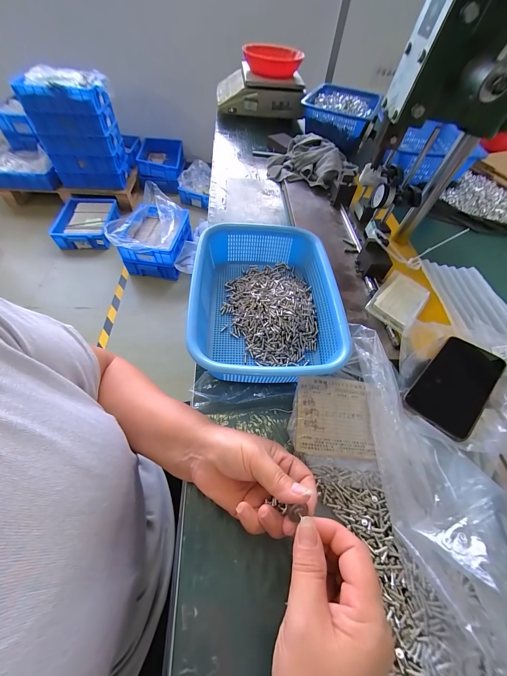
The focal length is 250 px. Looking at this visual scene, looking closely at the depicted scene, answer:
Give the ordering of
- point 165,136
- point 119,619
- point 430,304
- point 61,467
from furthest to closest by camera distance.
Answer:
point 165,136 → point 430,304 → point 119,619 → point 61,467

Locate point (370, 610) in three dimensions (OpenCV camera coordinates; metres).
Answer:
(0.073, 0.170, 0.157)

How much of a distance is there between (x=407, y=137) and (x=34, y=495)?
0.87m

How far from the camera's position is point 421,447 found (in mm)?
305

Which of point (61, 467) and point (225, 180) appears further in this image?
point (225, 180)

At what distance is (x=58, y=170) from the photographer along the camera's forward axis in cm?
182.6

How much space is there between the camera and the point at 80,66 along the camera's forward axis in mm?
1677

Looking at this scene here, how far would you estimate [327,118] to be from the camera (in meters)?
0.77

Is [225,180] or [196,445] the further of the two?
[225,180]

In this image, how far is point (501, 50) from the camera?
0.26 meters

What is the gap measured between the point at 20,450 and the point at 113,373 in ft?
0.59

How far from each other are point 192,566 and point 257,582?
0.06 metres

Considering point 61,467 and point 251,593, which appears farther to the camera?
point 251,593

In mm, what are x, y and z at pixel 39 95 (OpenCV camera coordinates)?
(-1330, -1508, 1565)

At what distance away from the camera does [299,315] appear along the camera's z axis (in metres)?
0.39

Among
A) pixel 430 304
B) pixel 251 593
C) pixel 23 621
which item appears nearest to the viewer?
pixel 23 621

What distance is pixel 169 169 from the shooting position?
6.484ft

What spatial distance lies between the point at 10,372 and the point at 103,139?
2.15 meters

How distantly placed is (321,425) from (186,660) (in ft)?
0.75

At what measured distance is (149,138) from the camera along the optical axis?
2.11 m

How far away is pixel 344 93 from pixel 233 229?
0.80 m

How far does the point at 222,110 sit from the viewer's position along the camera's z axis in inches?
35.43

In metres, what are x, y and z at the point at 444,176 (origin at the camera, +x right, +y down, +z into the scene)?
(0.328, -0.278, 0.433)
